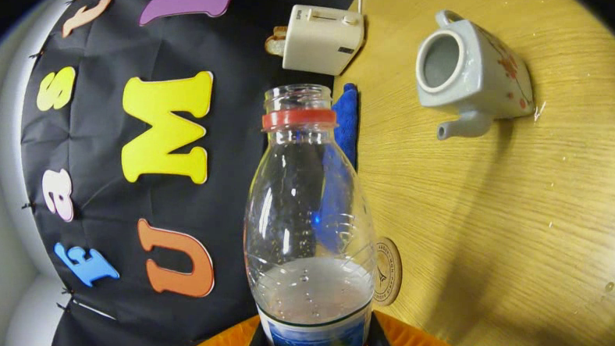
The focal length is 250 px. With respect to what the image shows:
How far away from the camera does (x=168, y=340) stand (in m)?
0.62

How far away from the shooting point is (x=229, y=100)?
1.997 ft

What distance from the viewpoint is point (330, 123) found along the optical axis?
98mm

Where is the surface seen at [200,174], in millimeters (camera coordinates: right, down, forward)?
(-290, -4, 627)

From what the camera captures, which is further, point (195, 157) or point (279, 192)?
point (195, 157)

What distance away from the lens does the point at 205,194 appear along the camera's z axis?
0.63 meters

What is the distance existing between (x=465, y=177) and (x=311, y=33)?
403 millimetres

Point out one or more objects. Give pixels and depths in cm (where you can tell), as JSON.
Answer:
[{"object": "bottle", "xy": [311, 255], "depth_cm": 8.3}, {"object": "coaster", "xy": [387, 271]}, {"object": "tabletop", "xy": [524, 240]}]

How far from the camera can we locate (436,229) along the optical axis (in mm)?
182

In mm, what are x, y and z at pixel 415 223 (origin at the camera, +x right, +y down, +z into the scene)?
(104, 53, 217)

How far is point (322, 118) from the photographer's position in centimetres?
9.6

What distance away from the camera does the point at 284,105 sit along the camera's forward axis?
3.76 inches

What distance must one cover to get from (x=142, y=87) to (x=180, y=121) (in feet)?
0.67

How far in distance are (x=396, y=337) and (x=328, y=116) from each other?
119 mm

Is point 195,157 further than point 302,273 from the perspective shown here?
Yes

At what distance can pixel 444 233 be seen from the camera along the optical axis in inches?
6.73

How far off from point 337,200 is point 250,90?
1.979ft
